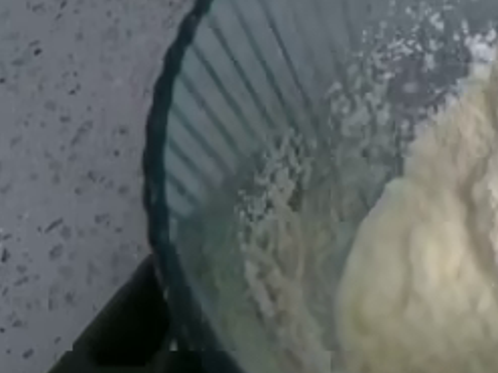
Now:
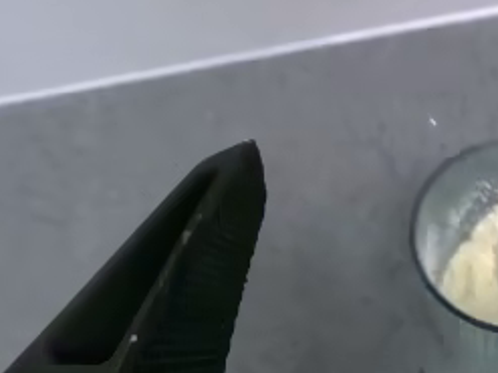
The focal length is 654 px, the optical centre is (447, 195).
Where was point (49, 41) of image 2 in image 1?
out of view
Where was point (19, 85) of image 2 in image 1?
out of view
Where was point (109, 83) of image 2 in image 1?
out of view
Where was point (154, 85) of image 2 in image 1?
out of view
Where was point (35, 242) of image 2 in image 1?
out of view
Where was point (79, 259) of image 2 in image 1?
out of view
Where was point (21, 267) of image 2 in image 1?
out of view
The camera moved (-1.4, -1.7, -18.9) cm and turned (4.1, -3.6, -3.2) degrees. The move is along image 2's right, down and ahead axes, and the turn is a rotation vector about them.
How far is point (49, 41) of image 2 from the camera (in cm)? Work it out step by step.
In image 1: out of view, so can't triangulate
Depth by eye ≈ 40.4 cm
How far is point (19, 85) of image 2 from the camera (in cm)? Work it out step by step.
In image 1: out of view, so can't triangulate
Depth by eye ≈ 42.7 cm
